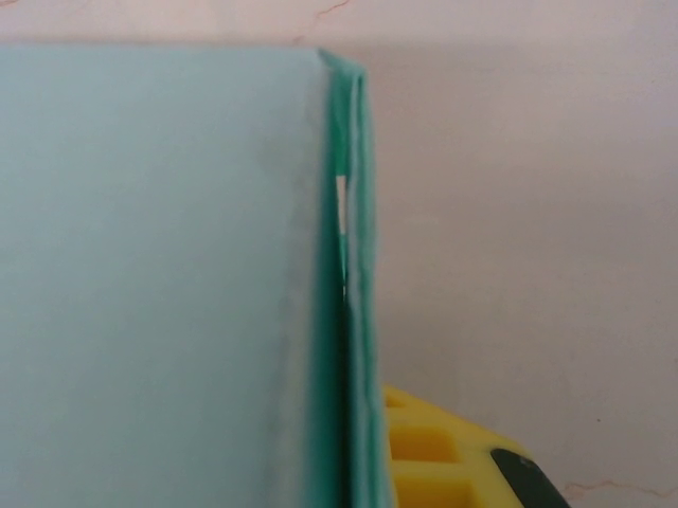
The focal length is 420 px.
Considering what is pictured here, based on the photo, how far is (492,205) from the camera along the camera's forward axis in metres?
0.128

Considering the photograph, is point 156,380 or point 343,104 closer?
point 156,380

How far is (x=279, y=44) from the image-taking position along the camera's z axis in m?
0.153

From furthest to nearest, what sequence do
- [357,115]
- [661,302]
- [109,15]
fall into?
[109,15] > [357,115] > [661,302]

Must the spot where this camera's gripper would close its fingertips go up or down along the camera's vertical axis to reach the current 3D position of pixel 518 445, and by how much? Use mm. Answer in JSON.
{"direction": "down", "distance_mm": 19}

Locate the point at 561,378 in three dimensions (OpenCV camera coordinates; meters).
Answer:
(0.062, 0.034, 0.114)

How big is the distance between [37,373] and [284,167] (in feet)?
0.325

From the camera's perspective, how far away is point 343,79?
147mm

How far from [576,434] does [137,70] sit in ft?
0.634

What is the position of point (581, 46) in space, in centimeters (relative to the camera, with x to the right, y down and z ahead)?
(8.0, -6.8, 13.4)

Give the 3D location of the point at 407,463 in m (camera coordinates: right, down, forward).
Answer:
(0.010, 0.030, 0.059)

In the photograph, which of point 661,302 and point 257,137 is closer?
point 661,302

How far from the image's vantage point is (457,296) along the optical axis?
4.87 inches

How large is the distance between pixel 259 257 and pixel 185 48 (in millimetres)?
92

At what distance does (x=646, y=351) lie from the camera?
11.3cm

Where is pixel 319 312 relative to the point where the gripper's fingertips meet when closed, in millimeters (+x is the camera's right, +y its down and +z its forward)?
(-7, -16, 32)

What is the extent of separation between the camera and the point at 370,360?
0.403 ft

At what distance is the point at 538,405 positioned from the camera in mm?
114

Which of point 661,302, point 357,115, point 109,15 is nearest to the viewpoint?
point 661,302

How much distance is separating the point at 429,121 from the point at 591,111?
0.050 m

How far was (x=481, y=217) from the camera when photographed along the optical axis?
0.418 feet

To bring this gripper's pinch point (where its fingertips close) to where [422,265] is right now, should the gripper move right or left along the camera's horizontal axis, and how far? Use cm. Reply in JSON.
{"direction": "right", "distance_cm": 2.5}

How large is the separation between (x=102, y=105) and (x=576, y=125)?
16.9cm

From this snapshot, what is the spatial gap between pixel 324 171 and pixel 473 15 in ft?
0.247

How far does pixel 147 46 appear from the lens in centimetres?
16.2

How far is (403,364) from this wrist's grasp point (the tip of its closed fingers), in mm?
33

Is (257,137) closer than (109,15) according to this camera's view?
Yes
